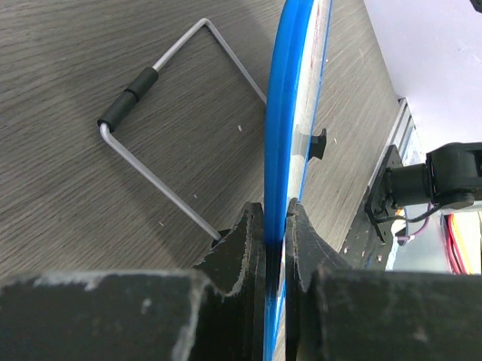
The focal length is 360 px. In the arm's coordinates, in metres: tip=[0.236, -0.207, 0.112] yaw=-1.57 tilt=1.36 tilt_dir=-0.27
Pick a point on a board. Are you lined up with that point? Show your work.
Board: at (300, 46)
Spot straight below the gripper: (138, 235)
Gap right in the image ≈ -0.050 m, ignoring height (the point only appears right of the landing spot because of the viewpoint)
Gap up in the image ≈ 0.028 m
Image right, in the arm's axes = (cos(yaw), sin(yaw)) = (cos(-1.57), sin(-1.57)) = (0.001, -1.000)
Image up, in the arm's axes = (-sin(yaw), cos(yaw)) = (1.000, 0.001)
Move = gap right · image right + gap up · image up = -0.050 · (0.001, -1.000) + 0.028 · (1.000, 0.001) = (0.028, 0.050) m
Target = tip + move = (0.236, -0.207) + (0.028, 0.050) = (0.264, -0.157) m
Length of the move = √(0.028² + 0.050²) = 0.057 m
Lined up (within 0.02 m)? 0.057 ≥ 0.02, so no
